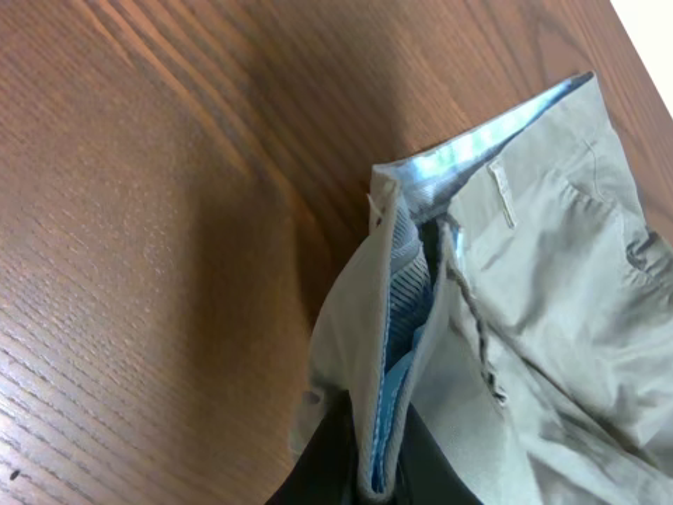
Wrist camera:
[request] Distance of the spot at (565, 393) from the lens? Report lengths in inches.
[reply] I'd say 12.2 inches.
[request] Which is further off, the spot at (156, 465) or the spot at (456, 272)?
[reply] The spot at (456, 272) lies farther out.
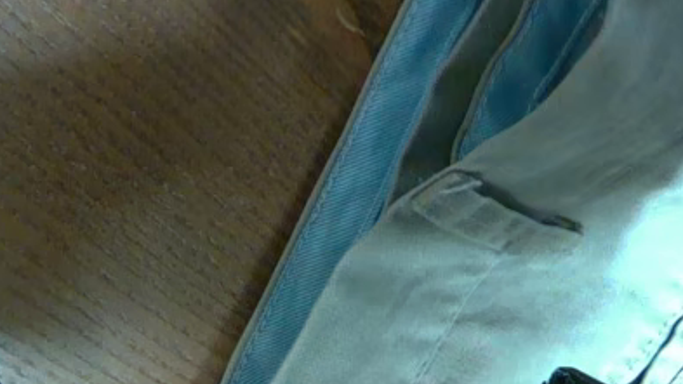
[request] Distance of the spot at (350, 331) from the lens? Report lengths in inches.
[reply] I'd say 6.0 inches.
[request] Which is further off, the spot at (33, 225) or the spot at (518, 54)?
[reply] The spot at (518, 54) lies farther out.
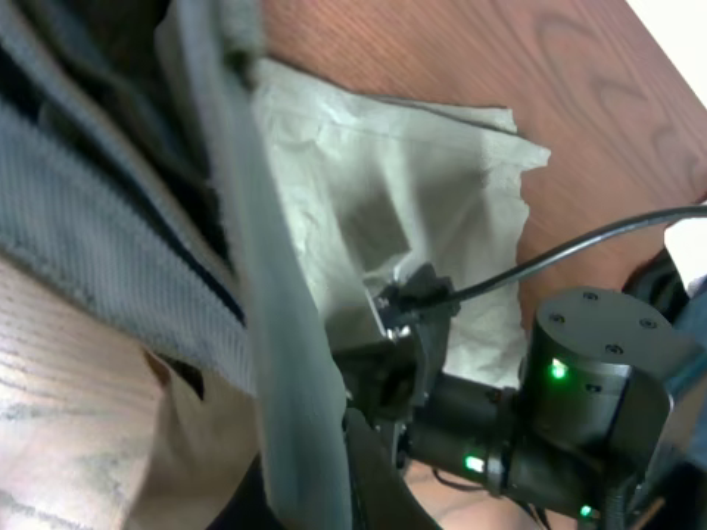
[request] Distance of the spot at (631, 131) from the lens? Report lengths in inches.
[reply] I'd say 21.8 inches.
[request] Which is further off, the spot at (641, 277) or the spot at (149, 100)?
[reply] The spot at (641, 277) lies farther out.
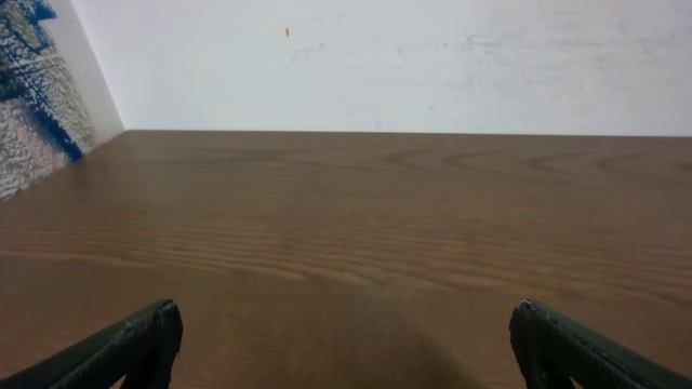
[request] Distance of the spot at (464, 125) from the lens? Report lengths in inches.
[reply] I'd say 22.8 inches.
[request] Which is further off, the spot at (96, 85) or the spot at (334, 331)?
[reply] The spot at (96, 85) lies farther out.
